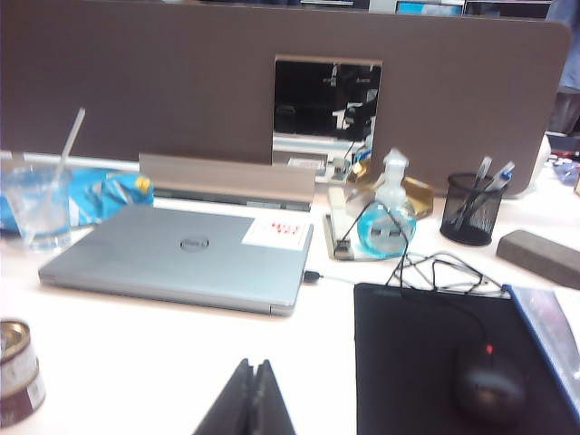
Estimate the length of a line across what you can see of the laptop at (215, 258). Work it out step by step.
Actual size ~ 31.7 cm
Endpoints: (79, 241), (303, 269)
Apparent size = sqrt((303 - 79)**2 + (269 - 241)**2) = 226 px
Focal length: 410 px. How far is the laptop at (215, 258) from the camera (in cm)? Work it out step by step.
Distance = focal length * actual size / apparent size = 410 * 31.7 / 226 = 57.5 cm
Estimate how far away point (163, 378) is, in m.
0.395
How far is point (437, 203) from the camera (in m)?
0.848
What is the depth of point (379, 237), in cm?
61.3
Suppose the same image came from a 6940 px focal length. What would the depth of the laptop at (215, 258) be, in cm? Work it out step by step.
Distance = focal length * actual size / apparent size = 6940 * 31.7 / 226 = 973.4 cm
